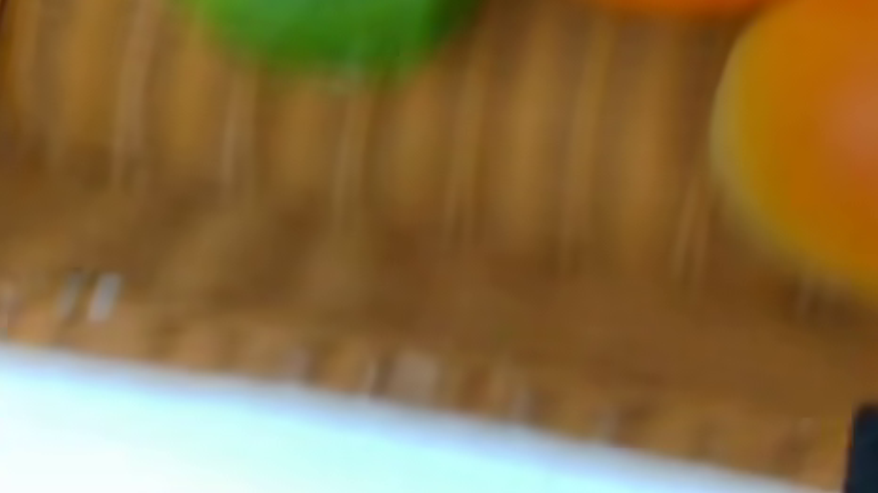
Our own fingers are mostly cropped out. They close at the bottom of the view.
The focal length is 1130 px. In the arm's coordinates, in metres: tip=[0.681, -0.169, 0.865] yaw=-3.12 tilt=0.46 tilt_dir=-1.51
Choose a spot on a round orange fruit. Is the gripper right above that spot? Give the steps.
Round orange fruit: pixel (845, 96)
Going straight down, the gripper lands at: (396, 358)
Error right in the image ~ 0.082 m
Error up in the image ~ 0.052 m
Image right, in the arm's axes = (cos(yaw), sin(yaw)) = (cos(-3.12), sin(-3.12)) = (-1.000, -0.022)
Image up, in the arm's axes = (-sin(yaw), cos(yaw)) = (0.022, -1.000)
Move = error right * image right + error up * image up = 0.082 * (-1.000, -0.022) + 0.052 * (0.022, -1.000) = (-0.081, -0.054) m
Target = tip + move = (0.681, -0.169) + (-0.081, -0.054) = (0.600, -0.223) m
Distance to move = sqrt((-0.081)**2 + (-0.054)**2) = 0.097 m
Lined up (within 0.02 m)? 0.097 >= 0.02, so no
